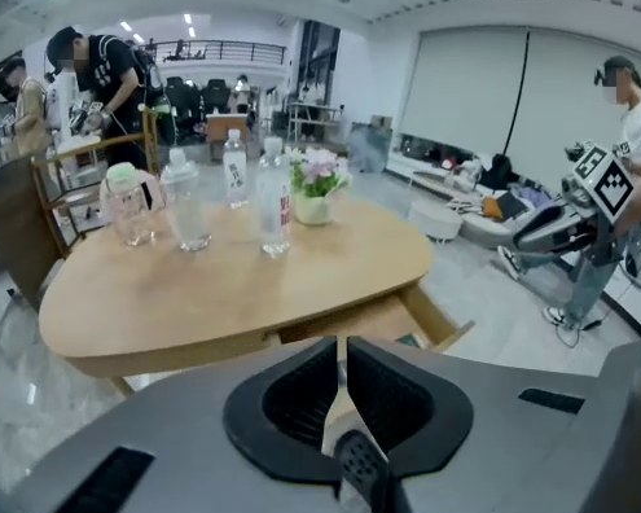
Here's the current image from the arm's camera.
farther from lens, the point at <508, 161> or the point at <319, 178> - The point at <508, 161>.
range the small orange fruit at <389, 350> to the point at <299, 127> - No small orange fruit visible.
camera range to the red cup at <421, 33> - Red cup not visible.
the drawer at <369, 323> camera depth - 0.4 m.
